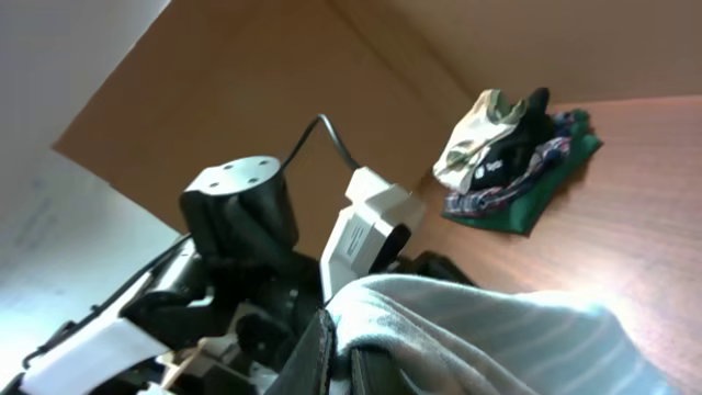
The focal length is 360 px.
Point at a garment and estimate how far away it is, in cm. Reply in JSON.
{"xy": [488, 122], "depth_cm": 66.6}
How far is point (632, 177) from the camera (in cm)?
51.5
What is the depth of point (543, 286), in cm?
51.2
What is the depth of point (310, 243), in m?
1.00
